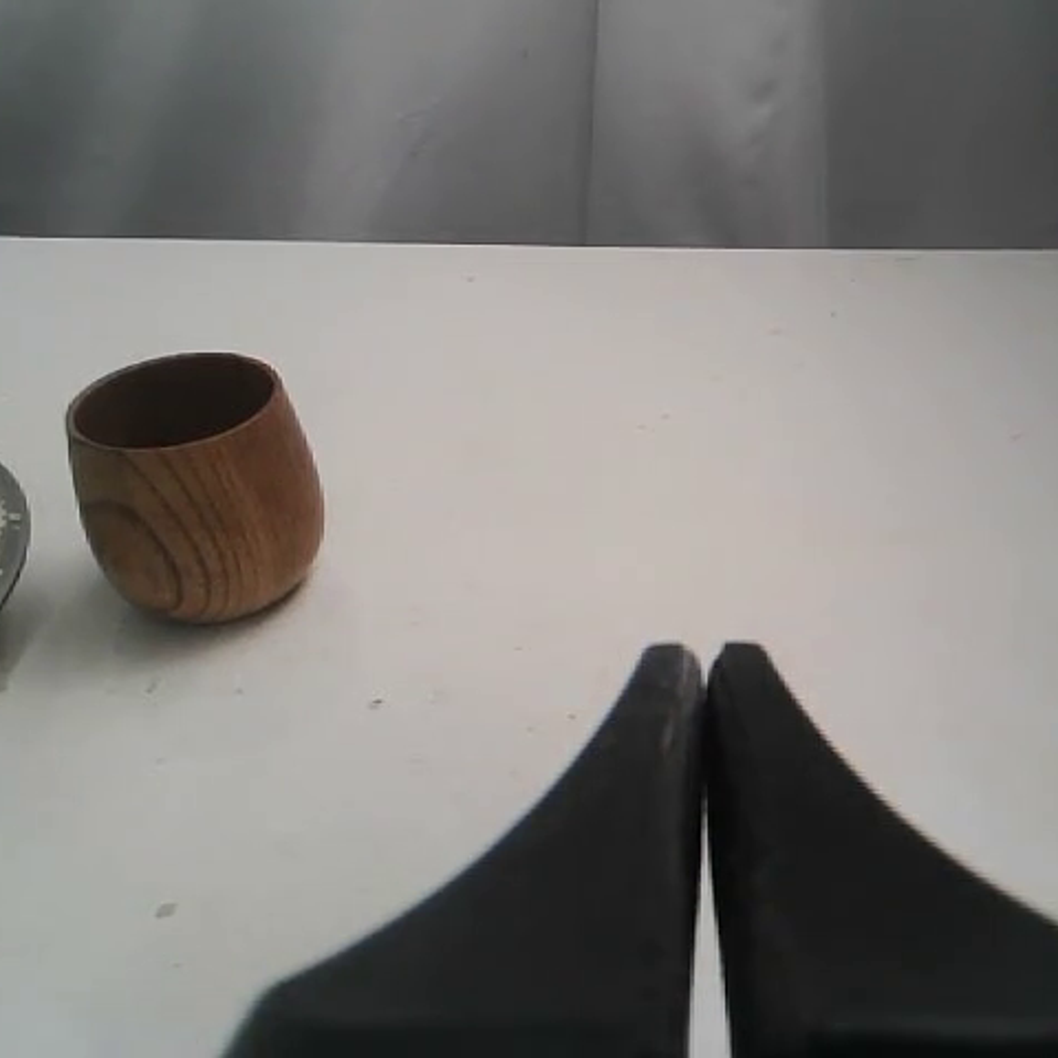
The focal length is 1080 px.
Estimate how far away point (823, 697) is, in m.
0.369
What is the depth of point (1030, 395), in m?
0.548
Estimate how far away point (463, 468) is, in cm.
47.9
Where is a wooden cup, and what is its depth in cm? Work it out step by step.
Pixel: (197, 488)
Edges: (154, 360), (239, 617)
Size in the image = sqrt((239 - 154)**2 + (617 - 360)**2) = 271 px
Actual size ~ 9.5 cm
Distance from the camera = focal length * actual size / size in the image = 1080 * 9.5 / 271 = 37.9 cm
